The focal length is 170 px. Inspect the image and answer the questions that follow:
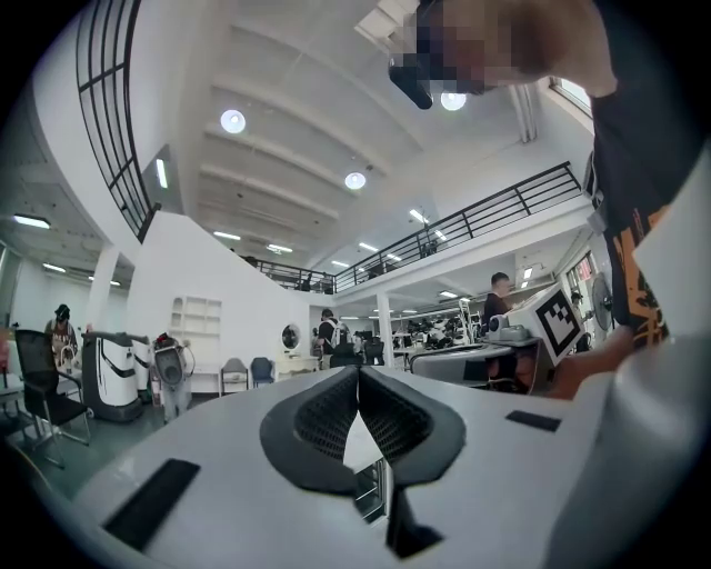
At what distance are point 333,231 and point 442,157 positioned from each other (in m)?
4.196

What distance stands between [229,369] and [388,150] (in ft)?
20.435

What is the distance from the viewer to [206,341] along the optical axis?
94.92 inches

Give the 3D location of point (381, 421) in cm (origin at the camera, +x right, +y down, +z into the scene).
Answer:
(1.5, 7.9, 7.9)

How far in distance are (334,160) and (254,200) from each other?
2916mm

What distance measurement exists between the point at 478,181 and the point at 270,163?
5.365 metres

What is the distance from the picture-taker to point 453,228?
3.465m

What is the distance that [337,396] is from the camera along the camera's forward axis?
82 mm

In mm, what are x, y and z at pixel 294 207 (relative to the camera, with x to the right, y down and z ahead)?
(-2053, -2585, 5178)

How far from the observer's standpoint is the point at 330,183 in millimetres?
4543

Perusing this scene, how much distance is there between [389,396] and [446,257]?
3.826m

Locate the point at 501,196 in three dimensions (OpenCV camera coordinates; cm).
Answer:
(310.2, -186.7, 264.3)

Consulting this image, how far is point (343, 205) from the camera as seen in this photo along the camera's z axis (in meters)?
5.318

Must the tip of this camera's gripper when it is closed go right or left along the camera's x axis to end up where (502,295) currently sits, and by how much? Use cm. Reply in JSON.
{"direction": "right", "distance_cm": 165.4}

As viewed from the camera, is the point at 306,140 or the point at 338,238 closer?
the point at 306,140

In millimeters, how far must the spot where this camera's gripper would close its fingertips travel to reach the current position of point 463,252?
3768

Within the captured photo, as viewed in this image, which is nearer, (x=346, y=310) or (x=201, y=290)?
(x=201, y=290)

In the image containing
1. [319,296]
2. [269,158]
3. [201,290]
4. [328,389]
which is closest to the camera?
[328,389]

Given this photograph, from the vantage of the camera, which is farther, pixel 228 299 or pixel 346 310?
pixel 346 310

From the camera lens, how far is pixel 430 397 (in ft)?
0.210

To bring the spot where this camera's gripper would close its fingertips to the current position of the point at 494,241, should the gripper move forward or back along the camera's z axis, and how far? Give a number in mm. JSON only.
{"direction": "forward", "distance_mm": 2511}

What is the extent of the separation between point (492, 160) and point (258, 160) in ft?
19.669

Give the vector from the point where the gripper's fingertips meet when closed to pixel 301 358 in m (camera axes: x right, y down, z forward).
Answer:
(-1.225, 1.630, 3.369)

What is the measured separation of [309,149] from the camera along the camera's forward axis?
3566 millimetres

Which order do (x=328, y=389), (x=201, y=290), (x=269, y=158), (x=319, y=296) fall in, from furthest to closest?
(x=319, y=296), (x=269, y=158), (x=201, y=290), (x=328, y=389)

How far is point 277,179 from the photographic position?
4180mm

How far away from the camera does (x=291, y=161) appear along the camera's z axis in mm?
3630
